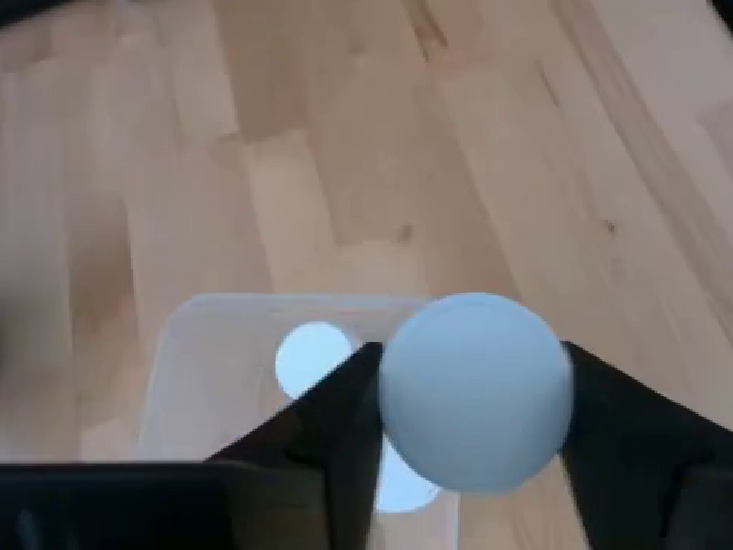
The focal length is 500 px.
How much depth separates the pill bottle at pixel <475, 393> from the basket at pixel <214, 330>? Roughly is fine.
about 23 cm
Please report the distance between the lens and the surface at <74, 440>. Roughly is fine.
about 32 cm
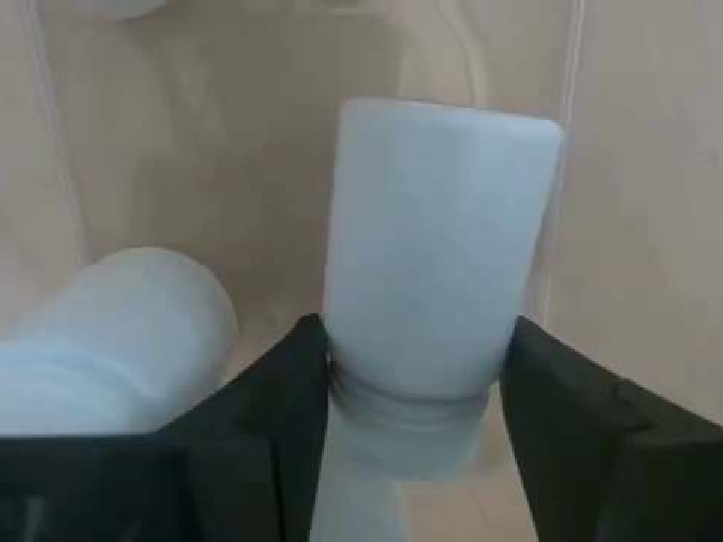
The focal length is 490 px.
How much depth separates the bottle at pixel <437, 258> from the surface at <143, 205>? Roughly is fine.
about 3 cm
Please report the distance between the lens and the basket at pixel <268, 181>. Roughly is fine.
about 11 cm
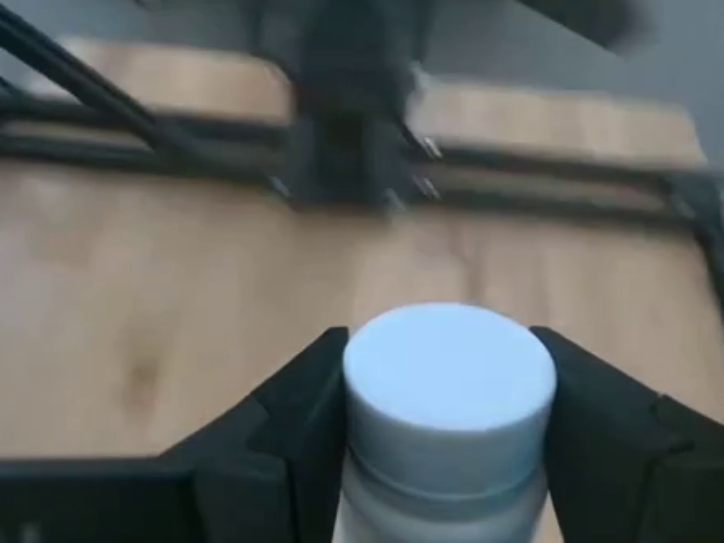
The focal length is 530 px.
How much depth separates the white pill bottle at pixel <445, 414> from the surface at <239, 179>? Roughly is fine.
about 44 cm
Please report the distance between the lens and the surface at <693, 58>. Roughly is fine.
about 208 cm
